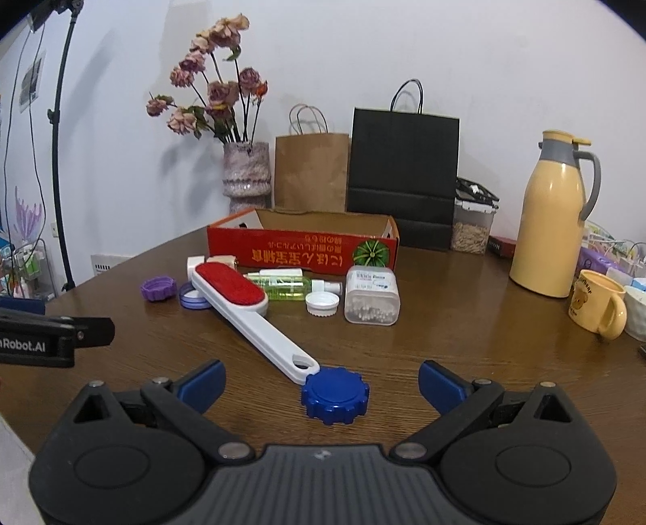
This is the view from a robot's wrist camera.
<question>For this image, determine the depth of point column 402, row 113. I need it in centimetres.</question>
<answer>I'd say 59.7 centimetres.</answer>
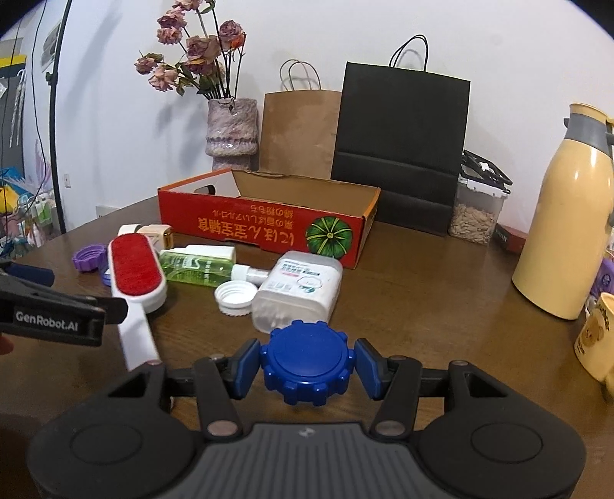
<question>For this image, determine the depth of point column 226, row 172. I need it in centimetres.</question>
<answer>I'd say 57.3 centimetres.</answer>
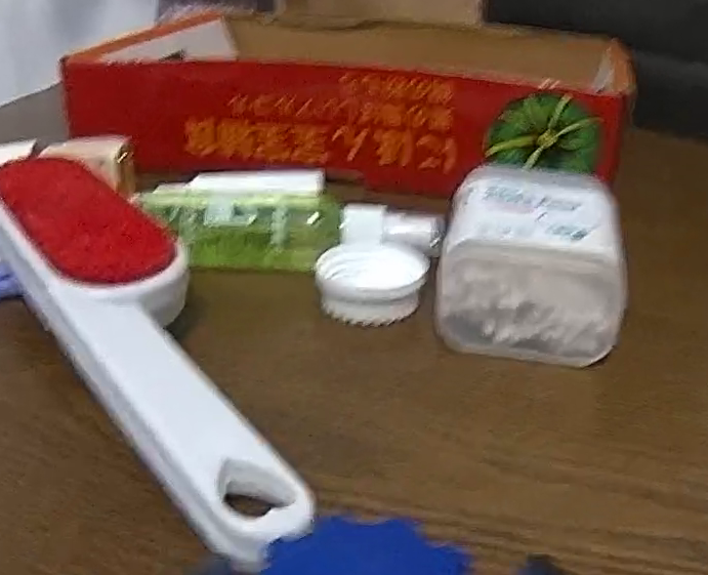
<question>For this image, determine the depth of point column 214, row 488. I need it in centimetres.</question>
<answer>I'd say 17.8 centimetres.</answer>
